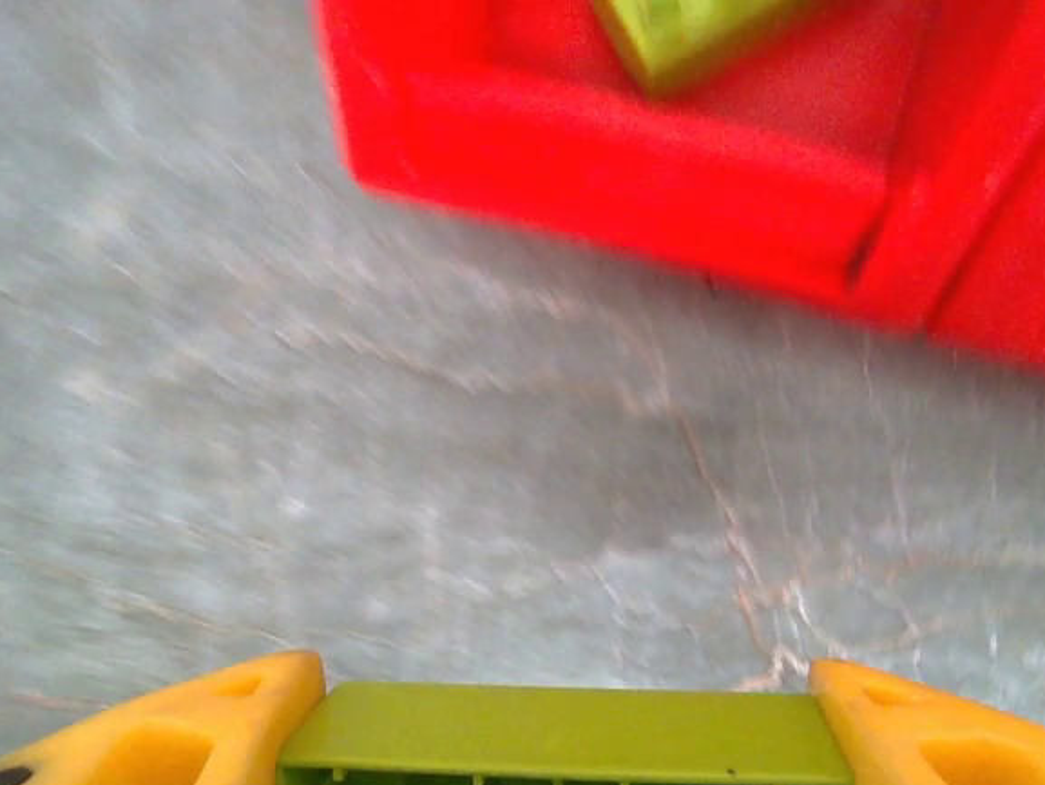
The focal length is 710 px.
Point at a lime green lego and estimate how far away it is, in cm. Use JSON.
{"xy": [538, 747], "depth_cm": 7.2}
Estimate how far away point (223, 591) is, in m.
0.180
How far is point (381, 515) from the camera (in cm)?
17.5
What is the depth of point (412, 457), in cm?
17.5
